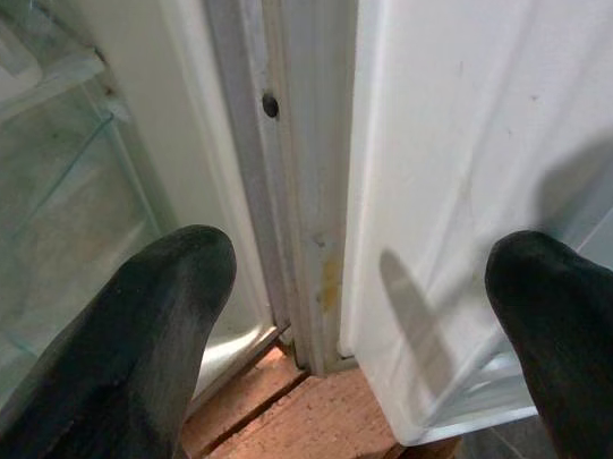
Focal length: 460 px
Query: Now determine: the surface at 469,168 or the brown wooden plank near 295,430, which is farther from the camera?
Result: the brown wooden plank near 295,430
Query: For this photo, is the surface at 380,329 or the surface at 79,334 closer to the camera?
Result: the surface at 79,334
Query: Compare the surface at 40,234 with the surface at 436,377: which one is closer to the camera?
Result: the surface at 436,377
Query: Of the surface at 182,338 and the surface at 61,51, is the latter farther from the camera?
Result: yes
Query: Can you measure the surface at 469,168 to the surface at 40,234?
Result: 26.9 cm
